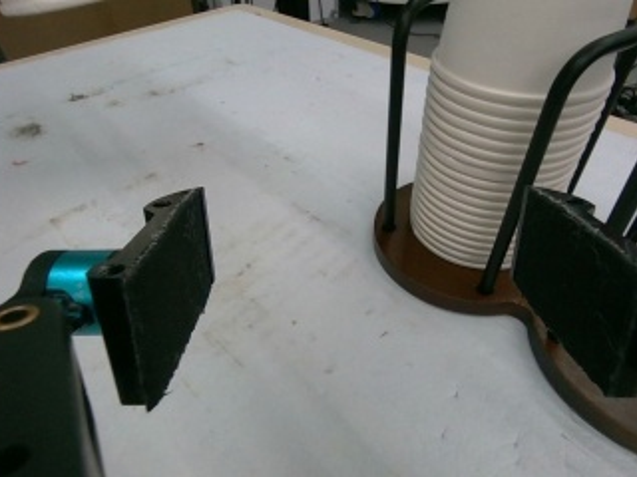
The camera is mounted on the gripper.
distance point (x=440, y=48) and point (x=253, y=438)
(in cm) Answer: About 17.9 cm, straight-line.
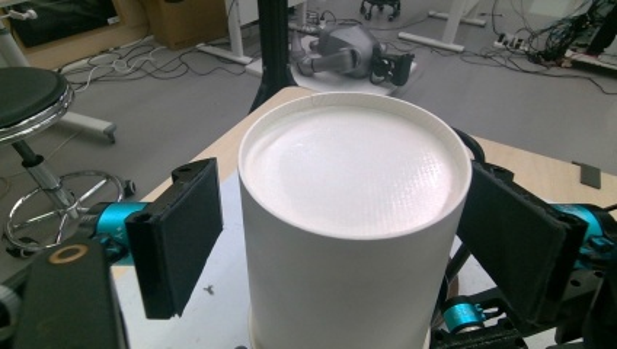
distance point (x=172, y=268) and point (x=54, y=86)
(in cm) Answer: About 92.1 cm, straight-line.
